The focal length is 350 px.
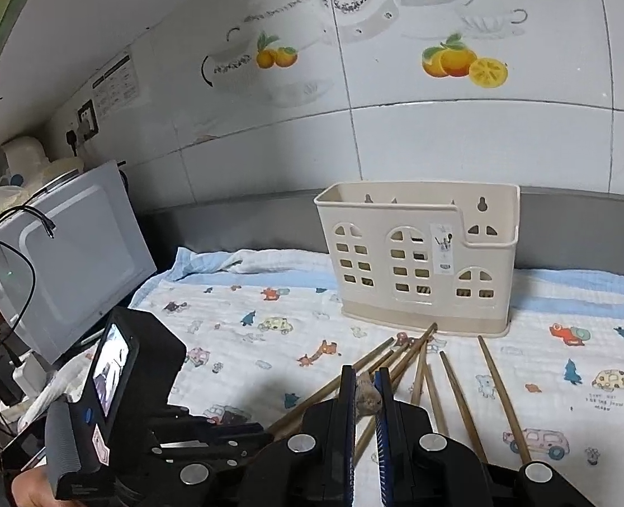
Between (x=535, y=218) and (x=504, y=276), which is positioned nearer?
(x=504, y=276)

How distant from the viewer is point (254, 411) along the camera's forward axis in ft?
0.985

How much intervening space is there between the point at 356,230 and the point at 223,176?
1.070ft

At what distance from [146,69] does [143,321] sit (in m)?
0.562

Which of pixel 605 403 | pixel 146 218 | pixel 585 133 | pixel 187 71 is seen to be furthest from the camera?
pixel 146 218

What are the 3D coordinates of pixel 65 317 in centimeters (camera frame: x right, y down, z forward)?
(-43.2, 9.3, 47.4)

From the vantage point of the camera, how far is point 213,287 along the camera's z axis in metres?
0.544

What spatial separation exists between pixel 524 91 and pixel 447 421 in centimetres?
36.1

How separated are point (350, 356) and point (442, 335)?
9.8 centimetres

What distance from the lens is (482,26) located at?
11.59 inches

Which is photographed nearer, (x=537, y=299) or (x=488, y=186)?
(x=488, y=186)

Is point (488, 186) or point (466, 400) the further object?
point (488, 186)

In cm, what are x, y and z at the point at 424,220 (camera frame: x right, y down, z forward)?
(9.5, -2.9, 28.1)

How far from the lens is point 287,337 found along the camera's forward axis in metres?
0.388

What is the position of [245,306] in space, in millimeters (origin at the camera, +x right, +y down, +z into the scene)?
(-93, 72, 467)

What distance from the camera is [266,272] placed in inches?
21.07

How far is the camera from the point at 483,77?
0.325 m

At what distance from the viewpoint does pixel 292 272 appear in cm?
51.0

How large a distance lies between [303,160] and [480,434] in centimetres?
41.0

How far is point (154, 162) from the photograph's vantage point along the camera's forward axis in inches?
24.59

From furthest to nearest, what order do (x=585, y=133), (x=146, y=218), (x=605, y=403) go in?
(x=146, y=218), (x=585, y=133), (x=605, y=403)

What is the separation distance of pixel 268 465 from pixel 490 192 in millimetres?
313

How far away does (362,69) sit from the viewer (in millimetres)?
386
